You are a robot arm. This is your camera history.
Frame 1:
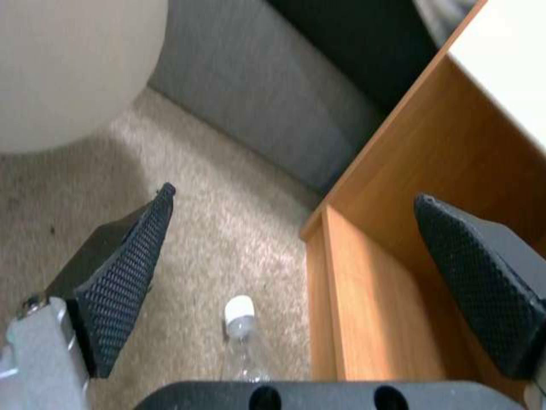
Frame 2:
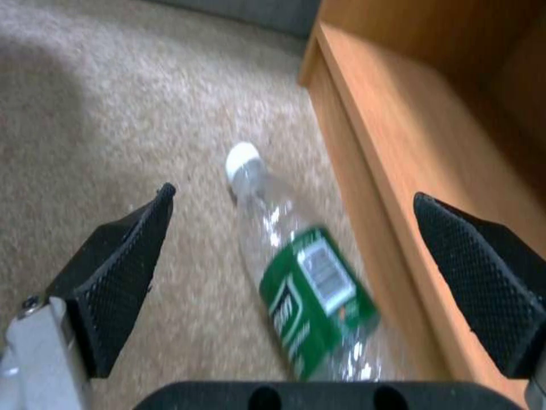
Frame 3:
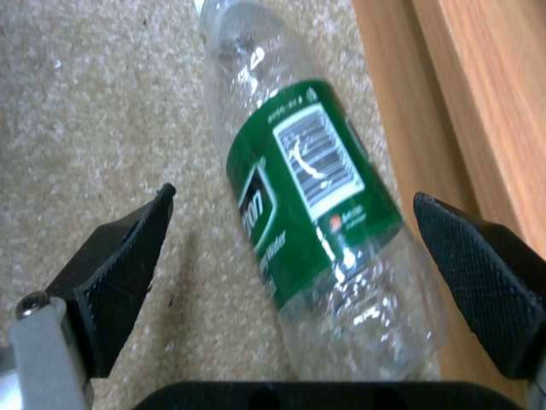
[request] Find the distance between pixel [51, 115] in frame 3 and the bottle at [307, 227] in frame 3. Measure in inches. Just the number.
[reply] 5.6
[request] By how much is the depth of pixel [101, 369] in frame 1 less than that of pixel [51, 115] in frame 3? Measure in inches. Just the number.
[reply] 2.7
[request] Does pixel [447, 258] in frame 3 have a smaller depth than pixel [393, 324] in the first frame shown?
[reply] Yes
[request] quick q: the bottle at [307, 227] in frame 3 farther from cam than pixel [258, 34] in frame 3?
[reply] No
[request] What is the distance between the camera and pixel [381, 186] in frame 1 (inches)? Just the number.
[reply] 15.8
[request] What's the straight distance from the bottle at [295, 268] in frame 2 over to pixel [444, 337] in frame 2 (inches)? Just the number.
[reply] 3.8
